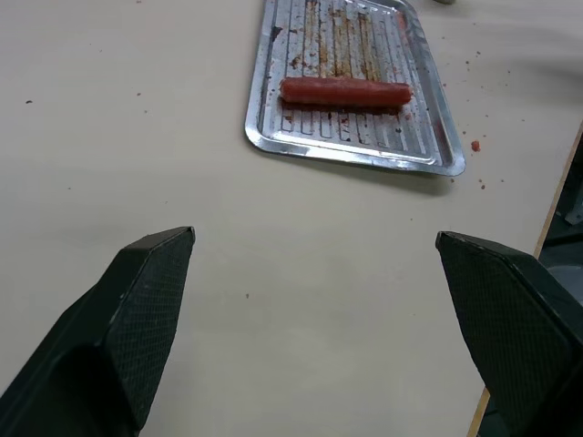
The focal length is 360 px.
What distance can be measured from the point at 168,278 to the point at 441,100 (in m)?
0.231

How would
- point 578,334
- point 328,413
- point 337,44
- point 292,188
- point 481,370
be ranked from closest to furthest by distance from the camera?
point 578,334 < point 481,370 < point 328,413 < point 292,188 < point 337,44

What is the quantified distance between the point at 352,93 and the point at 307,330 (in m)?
0.148

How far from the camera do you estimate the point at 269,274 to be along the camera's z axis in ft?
0.513

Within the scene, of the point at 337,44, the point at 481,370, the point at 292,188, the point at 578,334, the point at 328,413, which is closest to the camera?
the point at 578,334

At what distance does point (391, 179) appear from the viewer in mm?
205

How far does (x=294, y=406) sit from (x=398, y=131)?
17.0cm

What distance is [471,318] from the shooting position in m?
0.083

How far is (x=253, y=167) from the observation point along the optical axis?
18.9cm

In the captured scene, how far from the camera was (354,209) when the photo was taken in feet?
0.615

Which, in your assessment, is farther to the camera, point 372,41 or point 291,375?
point 372,41

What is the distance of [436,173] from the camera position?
207 mm

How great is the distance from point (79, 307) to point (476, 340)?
0.081 m

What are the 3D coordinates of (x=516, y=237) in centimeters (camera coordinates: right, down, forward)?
(12.7, 1.0, 20.0)

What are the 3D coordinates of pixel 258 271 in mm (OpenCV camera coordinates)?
(-14, 23, 156)

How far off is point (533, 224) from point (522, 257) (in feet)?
0.541

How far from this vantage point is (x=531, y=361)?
2.48 inches

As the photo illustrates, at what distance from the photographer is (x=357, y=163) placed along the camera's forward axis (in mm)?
203

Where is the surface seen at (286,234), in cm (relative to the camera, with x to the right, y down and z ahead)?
(-0.2, 0.7, 17.0)

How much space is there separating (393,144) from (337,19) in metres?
0.136

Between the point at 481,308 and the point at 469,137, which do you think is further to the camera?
the point at 469,137

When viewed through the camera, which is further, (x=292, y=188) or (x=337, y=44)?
(x=337, y=44)

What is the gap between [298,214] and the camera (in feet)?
0.584
